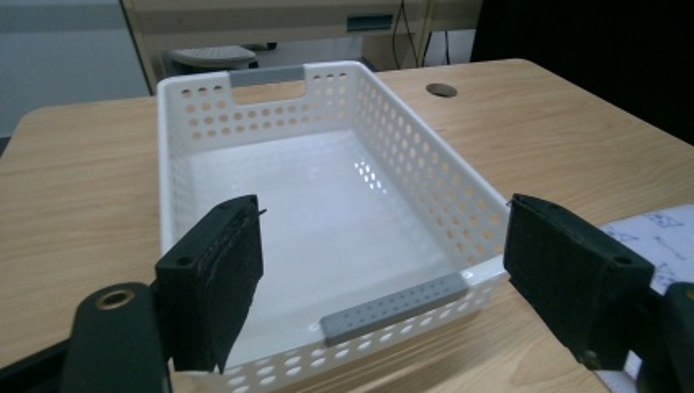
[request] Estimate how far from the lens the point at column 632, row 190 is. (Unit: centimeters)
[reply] 39.0 cm
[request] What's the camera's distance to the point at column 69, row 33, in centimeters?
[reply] 109.1 cm
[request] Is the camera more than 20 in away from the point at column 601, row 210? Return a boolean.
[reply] false
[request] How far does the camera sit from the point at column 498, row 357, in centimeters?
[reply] 24.1 cm
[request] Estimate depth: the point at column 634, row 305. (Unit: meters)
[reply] 0.066 m
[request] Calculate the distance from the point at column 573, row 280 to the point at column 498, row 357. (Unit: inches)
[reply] 7.8 in
